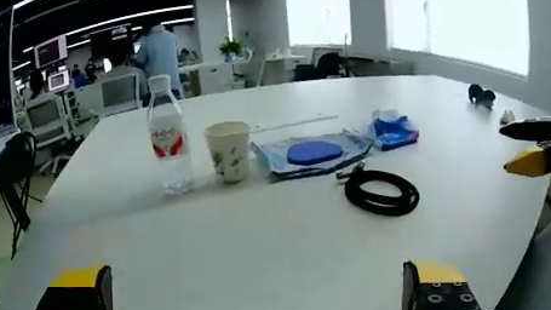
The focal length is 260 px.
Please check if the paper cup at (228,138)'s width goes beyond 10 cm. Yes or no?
no

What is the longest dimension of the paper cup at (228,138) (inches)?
close to 3.9 in

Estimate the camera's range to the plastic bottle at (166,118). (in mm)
340 mm or so.

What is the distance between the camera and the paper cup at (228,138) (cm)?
Somewhere near 36.5 cm.

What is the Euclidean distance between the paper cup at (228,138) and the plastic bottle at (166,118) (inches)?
I get 3.6 in.

